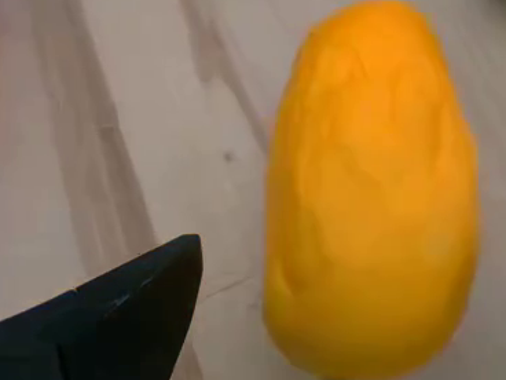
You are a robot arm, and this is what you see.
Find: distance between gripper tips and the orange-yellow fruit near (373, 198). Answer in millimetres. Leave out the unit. 17
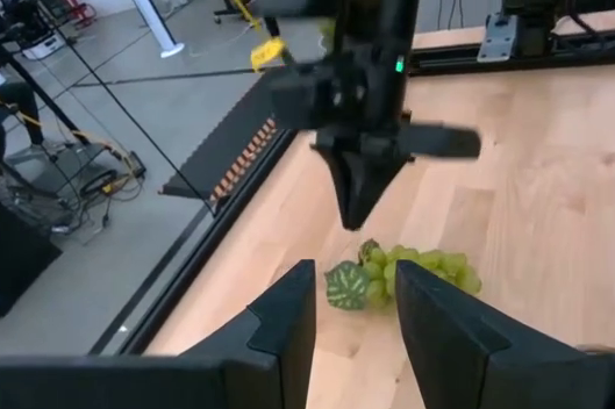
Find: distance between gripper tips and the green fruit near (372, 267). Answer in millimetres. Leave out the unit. 278
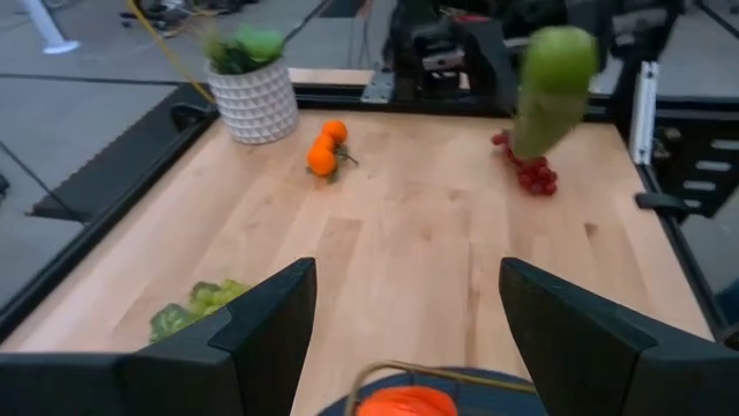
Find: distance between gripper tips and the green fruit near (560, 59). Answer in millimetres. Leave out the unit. 139
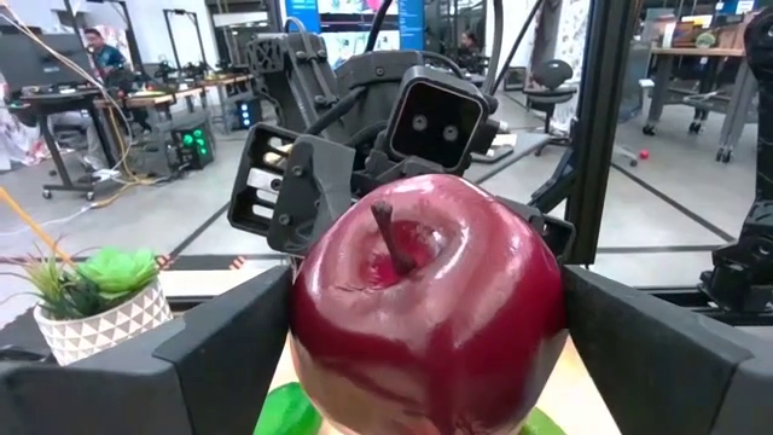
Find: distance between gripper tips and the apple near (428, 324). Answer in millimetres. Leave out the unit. 27
